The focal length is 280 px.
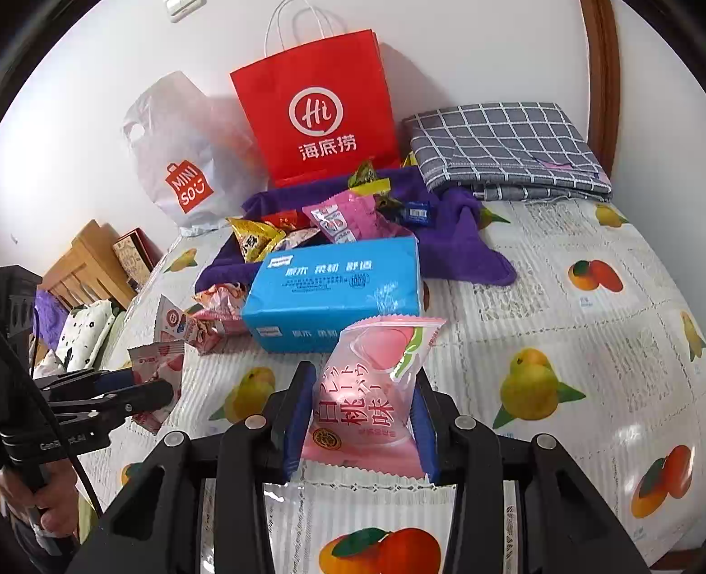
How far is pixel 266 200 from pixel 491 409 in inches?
17.90

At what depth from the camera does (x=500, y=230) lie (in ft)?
1.026

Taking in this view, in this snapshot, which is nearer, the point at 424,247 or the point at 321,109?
the point at 424,247

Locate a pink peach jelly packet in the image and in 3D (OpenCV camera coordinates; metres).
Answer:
[373,380], at (0.007, 0.034, 0.098)

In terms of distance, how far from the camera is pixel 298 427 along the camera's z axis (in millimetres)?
81

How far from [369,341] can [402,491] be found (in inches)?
5.01

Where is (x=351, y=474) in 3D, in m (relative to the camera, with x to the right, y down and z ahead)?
(-0.002, 0.135, 0.168)

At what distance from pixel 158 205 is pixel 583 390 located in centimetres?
73.4

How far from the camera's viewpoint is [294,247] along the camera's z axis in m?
0.351

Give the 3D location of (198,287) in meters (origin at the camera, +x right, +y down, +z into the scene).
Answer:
(-0.216, -0.001, 0.347)

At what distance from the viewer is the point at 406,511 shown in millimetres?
140

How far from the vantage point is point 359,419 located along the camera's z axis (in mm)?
94

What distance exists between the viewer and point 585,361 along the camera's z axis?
0.174 m

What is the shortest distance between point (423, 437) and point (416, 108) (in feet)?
1.810

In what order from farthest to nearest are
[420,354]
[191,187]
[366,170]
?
[191,187], [366,170], [420,354]

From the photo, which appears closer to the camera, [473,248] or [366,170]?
[473,248]

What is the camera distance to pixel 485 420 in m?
0.172

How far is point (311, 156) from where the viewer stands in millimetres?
430

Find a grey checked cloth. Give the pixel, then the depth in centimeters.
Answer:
[504, 145], 37.5 centimeters
